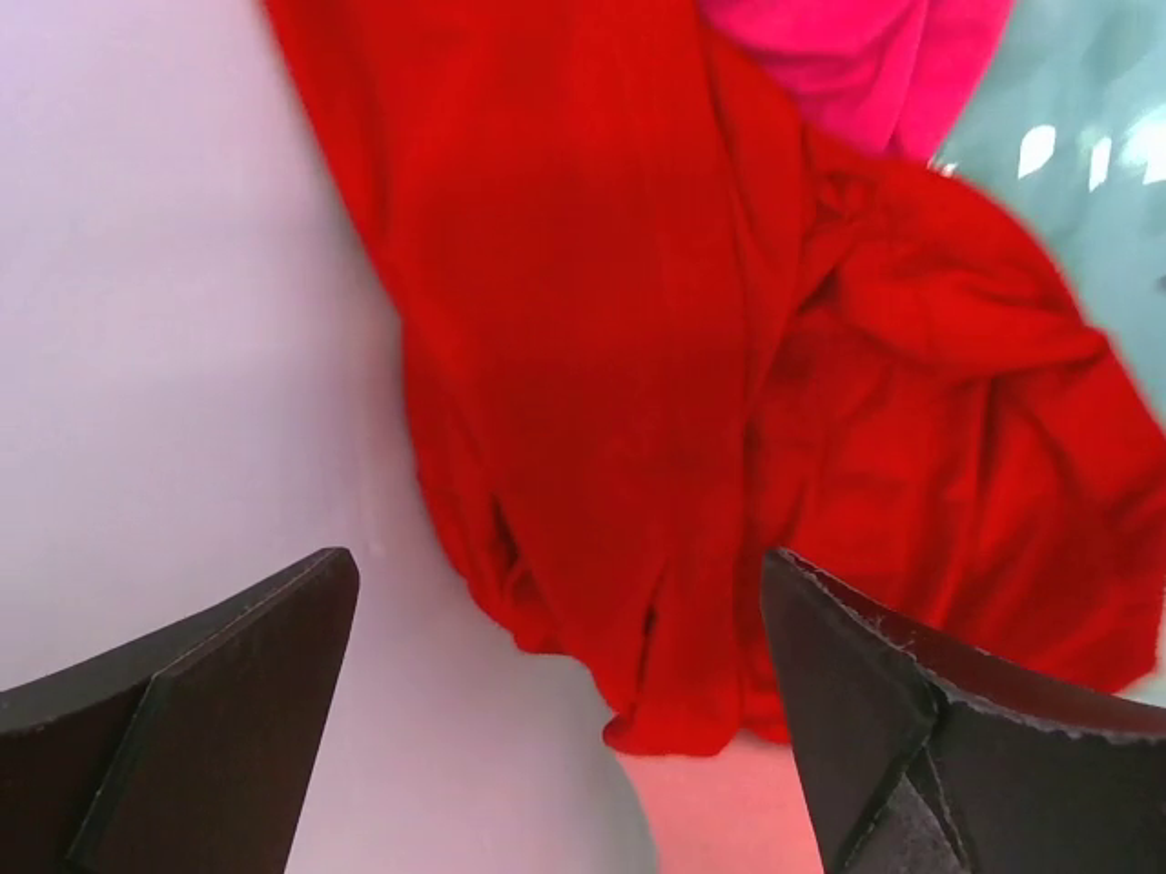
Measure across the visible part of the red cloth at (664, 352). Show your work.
Real size ≈ 18.0 cm
Endpoints: (413, 434), (1027, 236)
Size in the image = √((1027 - 413)² + (434 - 236)²) = 645 px
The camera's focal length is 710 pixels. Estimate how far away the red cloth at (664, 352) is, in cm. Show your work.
Distance from the camera = focal length × real size / size in the image = 710 × 18.0 / 645 = 19.8 cm
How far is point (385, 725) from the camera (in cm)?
20.5
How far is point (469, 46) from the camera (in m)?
0.163
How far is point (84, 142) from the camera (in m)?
0.127
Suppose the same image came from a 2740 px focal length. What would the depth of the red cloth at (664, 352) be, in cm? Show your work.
Distance from the camera = focal length × real size / size in the image = 2740 × 18.0 / 645 = 76.5 cm
